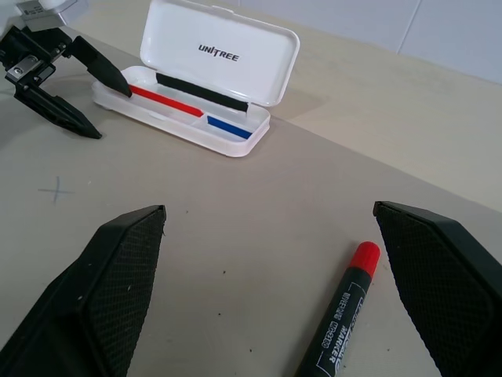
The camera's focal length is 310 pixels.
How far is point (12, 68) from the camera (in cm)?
28.5
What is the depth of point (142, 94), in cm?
37.3
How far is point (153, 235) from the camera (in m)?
0.09
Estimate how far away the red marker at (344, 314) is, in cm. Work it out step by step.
Actual size ≈ 1.8 cm
Edge pixels: (328, 307), (355, 320)
Apparent size = √((355 − 328)² + (320 − 307)²) = 30 px
Depth = focal length × actual size ÷ apparent size = 310 × 1.8 ÷ 30 = 18.6 cm
